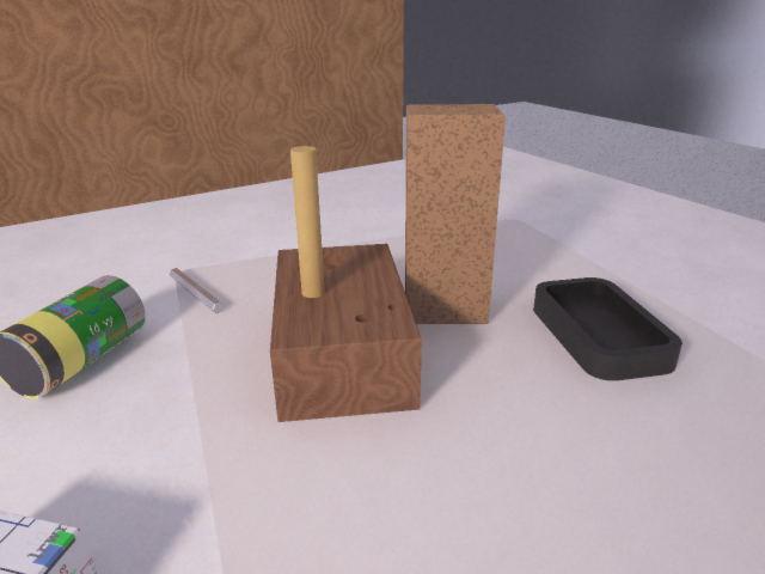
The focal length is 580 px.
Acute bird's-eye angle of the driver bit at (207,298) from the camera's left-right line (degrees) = 50 degrees
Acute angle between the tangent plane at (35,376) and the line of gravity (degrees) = 0 degrees
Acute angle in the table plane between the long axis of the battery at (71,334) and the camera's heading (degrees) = 21 degrees
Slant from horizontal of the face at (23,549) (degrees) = 0 degrees
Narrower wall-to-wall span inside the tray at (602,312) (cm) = 3.5 cm
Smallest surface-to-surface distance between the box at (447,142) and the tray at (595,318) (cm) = 2.7 cm
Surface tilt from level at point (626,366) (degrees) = 90 degrees
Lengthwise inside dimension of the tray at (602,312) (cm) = 6.7 cm
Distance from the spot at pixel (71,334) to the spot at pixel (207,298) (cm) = 8.1 cm
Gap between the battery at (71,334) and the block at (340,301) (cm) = 6.8 cm
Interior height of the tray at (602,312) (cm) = 0.8 cm
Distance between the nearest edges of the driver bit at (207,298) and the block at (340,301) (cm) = 3.2 cm
